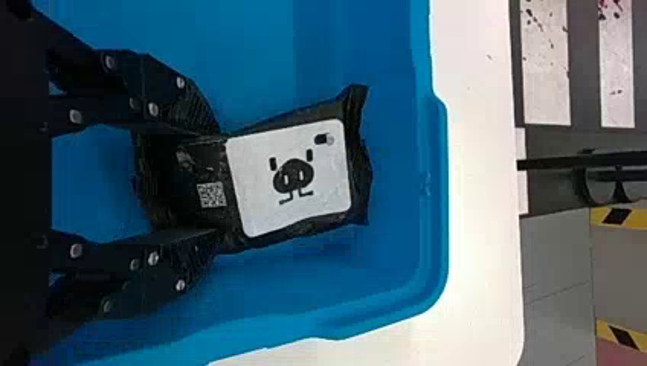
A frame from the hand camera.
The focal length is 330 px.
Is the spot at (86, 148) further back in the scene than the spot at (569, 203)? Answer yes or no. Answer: no
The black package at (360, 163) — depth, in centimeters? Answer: 21.2
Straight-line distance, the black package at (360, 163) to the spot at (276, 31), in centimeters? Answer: 10.6
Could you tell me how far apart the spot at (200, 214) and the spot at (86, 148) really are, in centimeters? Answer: 6.9
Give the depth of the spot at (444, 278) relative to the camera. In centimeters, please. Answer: 18.5
